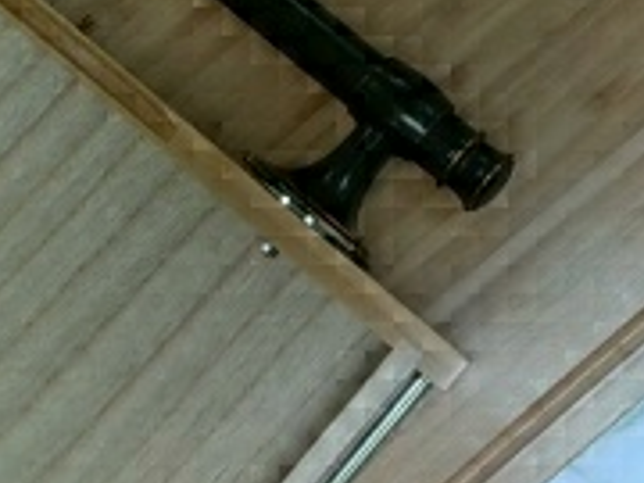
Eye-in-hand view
In camera coordinates, the surface at [570, 16] has a depth of 42.4 cm.
The surface at [180, 23] and the surface at [327, 227] differ in depth, and the closer of them is the surface at [327, 227].
The surface at [581, 445] has a depth from the camera of 41.6 cm.
Measured from the camera, the surface at [26, 402] is 44.4 cm away.
The direct distance between the surface at [284, 334] and the surface at [570, 16] works out to 16.7 cm.
The surface at [584, 59] appears at a camera distance of 42.3 cm.
